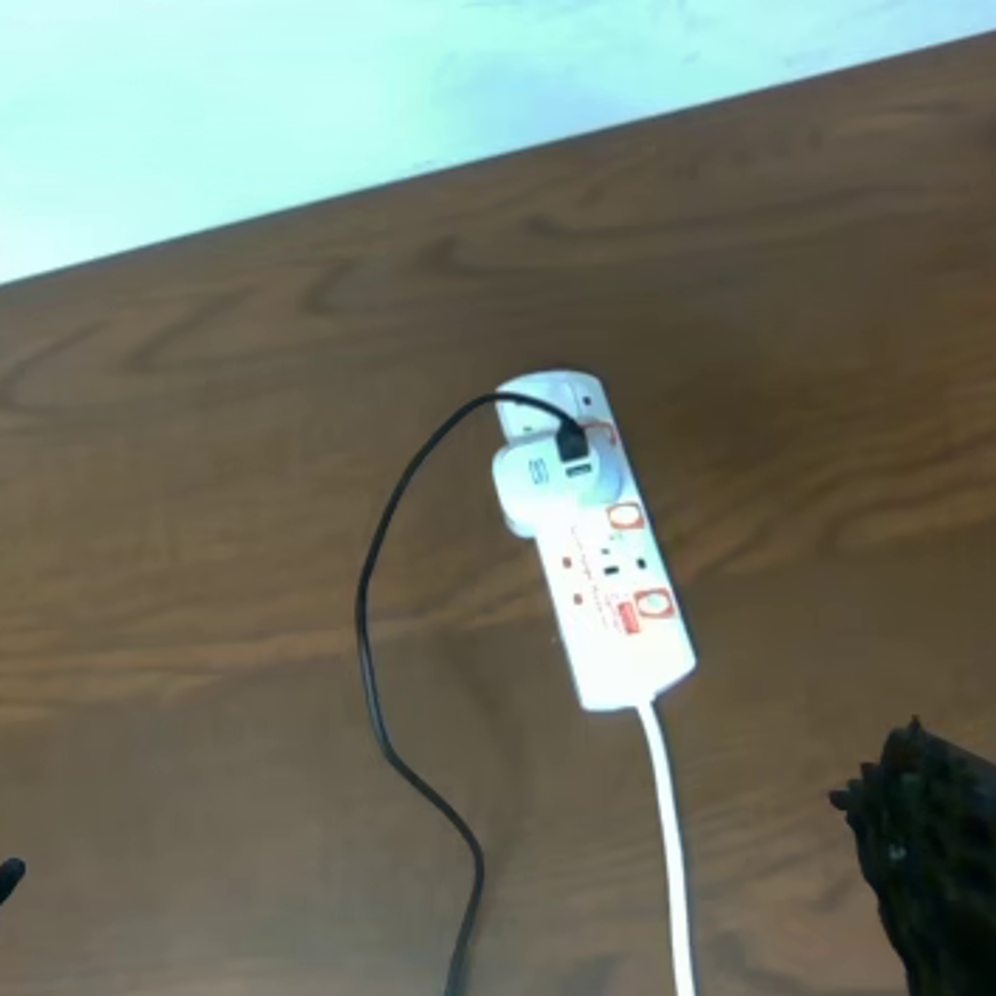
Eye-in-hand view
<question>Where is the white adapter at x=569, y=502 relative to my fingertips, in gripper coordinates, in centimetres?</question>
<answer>right: 10.5 centimetres, down: 14.2 centimetres, forward: 39.6 centimetres</answer>
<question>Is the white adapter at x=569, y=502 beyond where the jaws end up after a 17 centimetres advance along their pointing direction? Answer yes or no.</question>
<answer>yes</answer>
